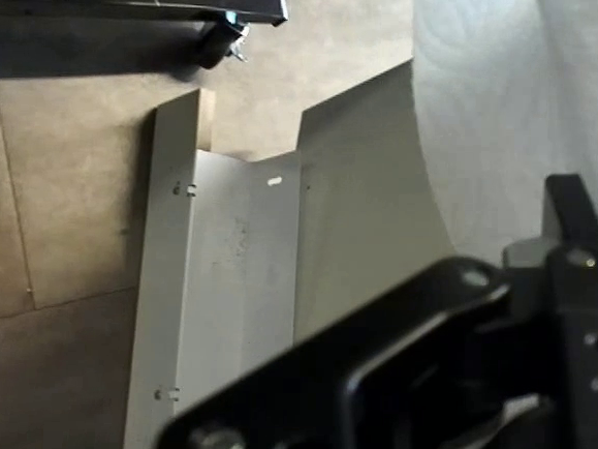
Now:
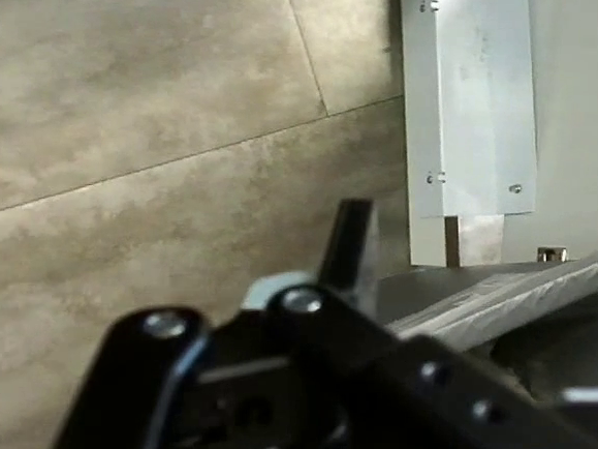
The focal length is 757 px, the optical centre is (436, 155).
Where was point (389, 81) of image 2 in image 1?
[122, 269]
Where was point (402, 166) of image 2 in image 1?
[124, 374]
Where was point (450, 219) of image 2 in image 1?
hidden
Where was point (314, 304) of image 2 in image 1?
on the gripper
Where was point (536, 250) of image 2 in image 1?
out of view
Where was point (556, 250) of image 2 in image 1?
out of view
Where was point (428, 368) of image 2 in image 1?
on the gripper
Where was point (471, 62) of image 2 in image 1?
[226, 259]
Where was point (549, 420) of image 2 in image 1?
on the gripper
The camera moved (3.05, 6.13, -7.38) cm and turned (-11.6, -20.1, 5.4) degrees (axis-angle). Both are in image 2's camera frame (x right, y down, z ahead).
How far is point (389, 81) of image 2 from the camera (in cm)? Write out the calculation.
Same point in image 1: (122, 269)
Lens distortion: small
Corrected for the turn = (122, 269) rotated by (11.6, 20.1, -5.4) degrees = (410, 125)
Shift in y = 125 - 81 = 44 px
Pixels from centre = 125 - 155 = -30 px
Depth = (focal length × move down - pixels from centre × move ahead) / shift = (757 × 6.13 - (-30) × (-7.38)) / 44 = (4640.41 - 221.4) / 44 = 4419.01 / 44 = 100.4 cm
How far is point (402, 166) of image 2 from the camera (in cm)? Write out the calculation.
Same point in image 1: (124, 374)
Lens distortion: small
Corrected for the turn = (124, 374) rotated by (11.6, 20.1, -5.4) degrees = (424, 218)
Shift in y = 218 - 166 = 52 px
Pixels from centre = 218 - 155 = 63 px
Depth = (focal length × move down - pixels from centre × move ahead) / shift = (757 × 6.13 - 63 × (-7.38)) / 52 = (4640.41 - (-464.94)) / 52 = 5105.35 / 52 = 98.2 cm
